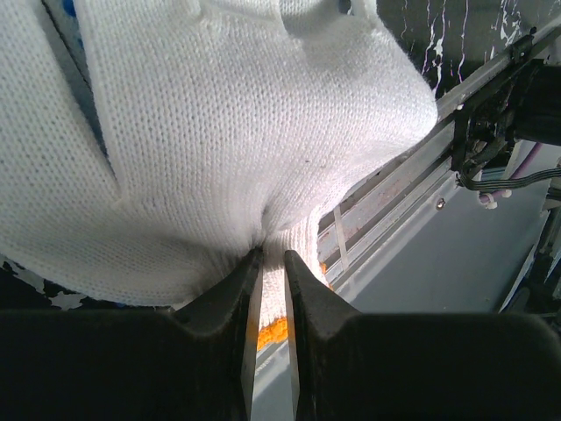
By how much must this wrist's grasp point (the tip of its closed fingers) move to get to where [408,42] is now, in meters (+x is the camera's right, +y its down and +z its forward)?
(0.069, -0.106, 0.024)

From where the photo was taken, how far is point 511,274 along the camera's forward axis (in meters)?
0.614

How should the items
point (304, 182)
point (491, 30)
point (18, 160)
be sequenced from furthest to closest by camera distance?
1. point (491, 30)
2. point (304, 182)
3. point (18, 160)

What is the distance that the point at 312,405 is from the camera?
0.065 meters

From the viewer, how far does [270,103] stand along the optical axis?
8.9 cm

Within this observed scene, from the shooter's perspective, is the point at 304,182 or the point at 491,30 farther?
the point at 491,30

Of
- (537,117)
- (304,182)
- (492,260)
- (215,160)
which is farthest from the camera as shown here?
(492,260)

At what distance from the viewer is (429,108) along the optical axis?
11.7 centimetres

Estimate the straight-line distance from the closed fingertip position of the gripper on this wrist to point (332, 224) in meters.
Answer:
0.052

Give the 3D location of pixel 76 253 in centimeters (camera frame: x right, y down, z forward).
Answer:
(-5.1, 1.0, 8.7)

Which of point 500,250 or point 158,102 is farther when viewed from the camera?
point 500,250

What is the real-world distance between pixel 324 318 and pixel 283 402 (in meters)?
0.169

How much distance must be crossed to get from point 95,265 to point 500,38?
295 mm

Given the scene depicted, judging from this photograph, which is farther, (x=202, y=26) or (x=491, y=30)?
(x=491, y=30)

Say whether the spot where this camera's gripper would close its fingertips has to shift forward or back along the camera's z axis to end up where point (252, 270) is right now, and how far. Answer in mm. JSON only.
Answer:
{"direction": "back", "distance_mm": 33}

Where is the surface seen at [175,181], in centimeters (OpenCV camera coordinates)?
(-2.5, -0.8, 8.7)

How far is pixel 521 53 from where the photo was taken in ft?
0.913

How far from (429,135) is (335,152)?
0.490 ft

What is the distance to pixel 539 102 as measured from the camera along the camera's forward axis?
267mm

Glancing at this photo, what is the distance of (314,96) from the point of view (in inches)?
3.68

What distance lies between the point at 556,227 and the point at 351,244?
698mm

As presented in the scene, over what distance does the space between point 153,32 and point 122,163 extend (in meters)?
0.030

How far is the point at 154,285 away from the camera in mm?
108

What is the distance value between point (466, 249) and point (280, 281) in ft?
1.008

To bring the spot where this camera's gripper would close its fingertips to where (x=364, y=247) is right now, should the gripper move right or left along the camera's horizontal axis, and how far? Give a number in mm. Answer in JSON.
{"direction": "right", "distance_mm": 59}

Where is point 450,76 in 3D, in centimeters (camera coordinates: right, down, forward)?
(11.2, -8.7, 21.6)

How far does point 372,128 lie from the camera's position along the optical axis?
10.6cm
